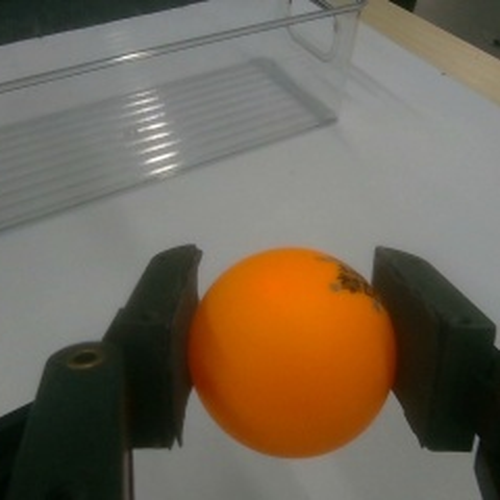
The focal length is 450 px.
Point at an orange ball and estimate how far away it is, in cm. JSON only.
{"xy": [290, 336], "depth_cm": 6.4}
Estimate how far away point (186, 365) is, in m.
0.08
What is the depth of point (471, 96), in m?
0.32
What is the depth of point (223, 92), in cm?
30.9
